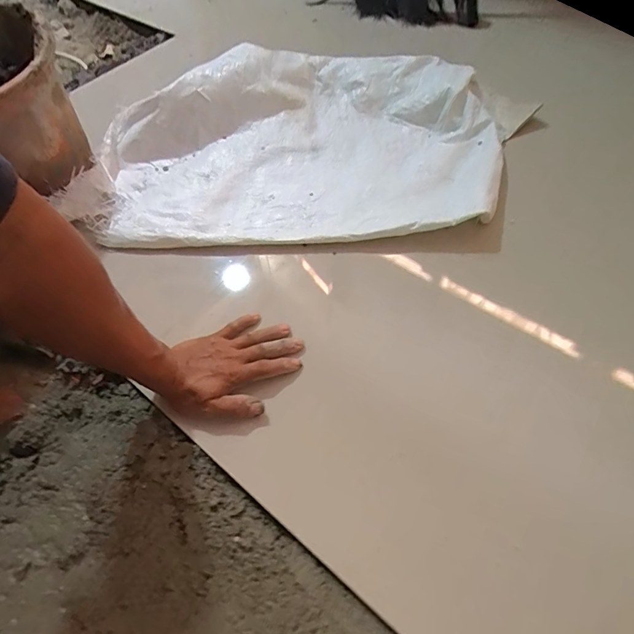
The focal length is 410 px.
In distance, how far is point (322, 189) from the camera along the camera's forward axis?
638mm

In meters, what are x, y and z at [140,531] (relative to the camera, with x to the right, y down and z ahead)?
(-0.170, 0.207, 0.398)

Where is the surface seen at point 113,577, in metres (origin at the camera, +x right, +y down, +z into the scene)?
(-0.188, 0.240, 0.380)

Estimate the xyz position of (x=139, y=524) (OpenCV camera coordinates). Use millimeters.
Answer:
(-173, 202, 401)

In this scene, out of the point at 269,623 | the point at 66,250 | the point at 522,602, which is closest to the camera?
the point at 66,250

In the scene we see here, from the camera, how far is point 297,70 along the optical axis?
722mm

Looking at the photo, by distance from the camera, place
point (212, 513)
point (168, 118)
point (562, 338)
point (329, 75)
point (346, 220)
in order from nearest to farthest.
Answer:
1. point (212, 513)
2. point (346, 220)
3. point (168, 118)
4. point (329, 75)
5. point (562, 338)

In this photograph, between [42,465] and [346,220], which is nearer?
[42,465]

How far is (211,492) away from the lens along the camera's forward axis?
42.0 cm

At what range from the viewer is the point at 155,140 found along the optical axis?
68.7 cm

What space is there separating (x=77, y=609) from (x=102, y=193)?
527 millimetres

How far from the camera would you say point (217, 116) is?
0.716 metres

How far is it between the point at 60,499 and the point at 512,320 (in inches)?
72.80

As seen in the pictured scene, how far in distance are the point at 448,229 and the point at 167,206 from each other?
1.337 feet

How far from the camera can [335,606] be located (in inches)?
14.36

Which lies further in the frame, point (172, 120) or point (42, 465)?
point (172, 120)

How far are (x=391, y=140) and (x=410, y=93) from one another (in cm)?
10.1

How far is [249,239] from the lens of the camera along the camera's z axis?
0.569m

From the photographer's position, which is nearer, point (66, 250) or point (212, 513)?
point (66, 250)

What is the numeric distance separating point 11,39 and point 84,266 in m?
0.574

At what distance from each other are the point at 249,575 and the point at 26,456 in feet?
0.983

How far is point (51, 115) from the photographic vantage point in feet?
1.874

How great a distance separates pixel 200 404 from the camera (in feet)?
1.425
